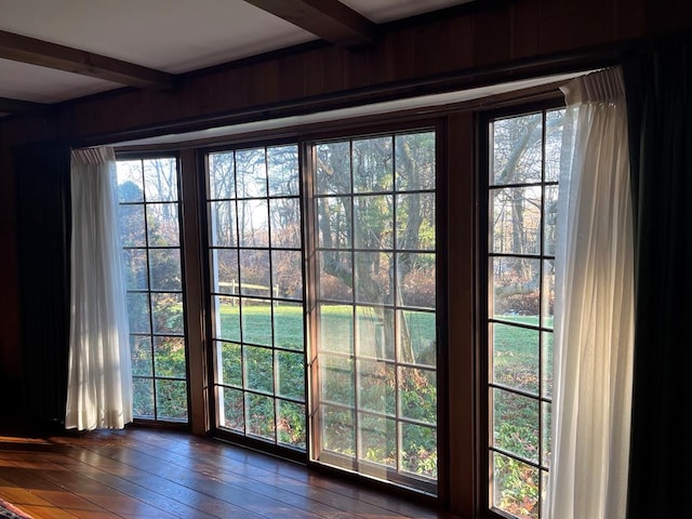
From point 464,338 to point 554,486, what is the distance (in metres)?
0.78

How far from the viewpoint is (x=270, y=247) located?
348 centimetres

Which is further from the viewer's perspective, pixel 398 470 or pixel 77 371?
pixel 77 371

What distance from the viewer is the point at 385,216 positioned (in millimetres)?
2973

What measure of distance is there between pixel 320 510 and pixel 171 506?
81 centimetres

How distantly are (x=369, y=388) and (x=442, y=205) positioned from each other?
3.78ft

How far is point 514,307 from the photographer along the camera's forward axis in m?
2.61

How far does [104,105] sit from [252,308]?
1689 mm

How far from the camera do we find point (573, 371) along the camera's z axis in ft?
6.81

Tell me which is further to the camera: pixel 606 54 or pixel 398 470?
pixel 398 470

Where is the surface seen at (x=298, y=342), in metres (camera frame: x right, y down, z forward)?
(-0.30, 0.52, 3.44)

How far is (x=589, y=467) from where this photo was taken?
6.70ft

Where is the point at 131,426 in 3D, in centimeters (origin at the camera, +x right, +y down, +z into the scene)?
(-161, 125, 409)

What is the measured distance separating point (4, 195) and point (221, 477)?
2944 millimetres

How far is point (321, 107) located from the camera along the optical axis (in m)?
2.72

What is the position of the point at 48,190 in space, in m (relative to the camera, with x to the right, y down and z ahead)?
(-2.17, -0.50, 3.97)

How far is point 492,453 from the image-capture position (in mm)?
2752

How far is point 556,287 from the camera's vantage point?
2.18 m

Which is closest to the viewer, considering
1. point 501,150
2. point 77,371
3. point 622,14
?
point 622,14

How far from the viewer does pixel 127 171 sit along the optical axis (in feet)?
13.0

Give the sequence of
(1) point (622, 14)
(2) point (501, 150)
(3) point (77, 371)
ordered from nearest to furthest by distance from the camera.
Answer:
1. (1) point (622, 14)
2. (2) point (501, 150)
3. (3) point (77, 371)

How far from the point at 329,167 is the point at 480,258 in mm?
1056

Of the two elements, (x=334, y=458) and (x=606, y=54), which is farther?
(x=334, y=458)
